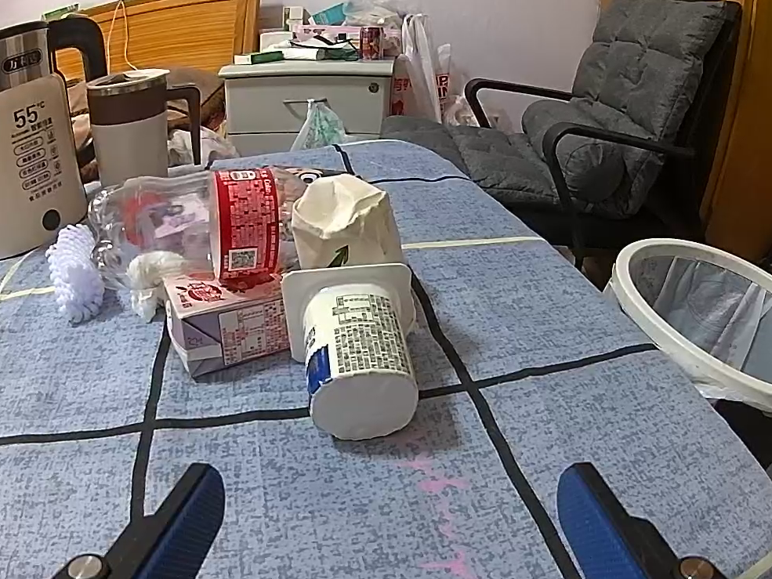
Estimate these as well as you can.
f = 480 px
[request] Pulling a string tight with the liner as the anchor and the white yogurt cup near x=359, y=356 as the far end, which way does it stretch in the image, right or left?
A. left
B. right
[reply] A. left
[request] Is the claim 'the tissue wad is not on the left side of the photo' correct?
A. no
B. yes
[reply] A. no
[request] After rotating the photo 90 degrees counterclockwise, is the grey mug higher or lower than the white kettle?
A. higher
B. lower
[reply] A. higher
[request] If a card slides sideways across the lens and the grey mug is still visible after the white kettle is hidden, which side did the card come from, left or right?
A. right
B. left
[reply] B. left
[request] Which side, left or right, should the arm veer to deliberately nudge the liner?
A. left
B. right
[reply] B. right
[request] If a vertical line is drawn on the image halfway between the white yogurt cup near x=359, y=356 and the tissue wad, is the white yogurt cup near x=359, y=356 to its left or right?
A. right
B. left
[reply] A. right
